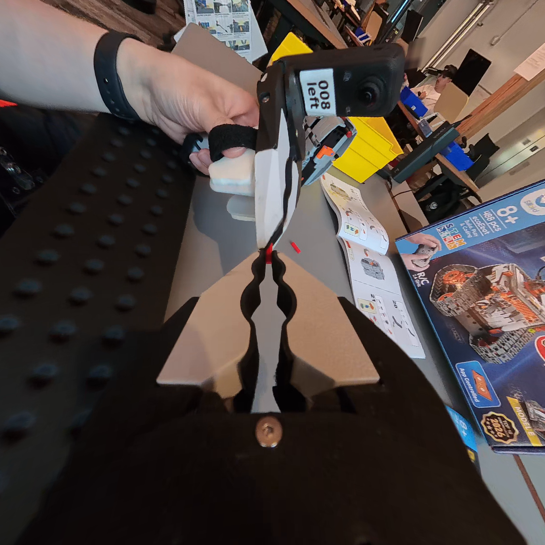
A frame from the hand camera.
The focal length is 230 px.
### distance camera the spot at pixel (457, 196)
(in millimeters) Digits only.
2275

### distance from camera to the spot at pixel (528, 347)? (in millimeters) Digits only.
284

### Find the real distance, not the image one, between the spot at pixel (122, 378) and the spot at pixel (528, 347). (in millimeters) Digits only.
427

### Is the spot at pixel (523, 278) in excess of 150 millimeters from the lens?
Yes

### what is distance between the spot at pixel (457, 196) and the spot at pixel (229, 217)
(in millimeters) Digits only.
2840

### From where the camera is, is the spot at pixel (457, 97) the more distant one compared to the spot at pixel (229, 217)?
Yes

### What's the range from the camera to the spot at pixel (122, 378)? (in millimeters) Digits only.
65

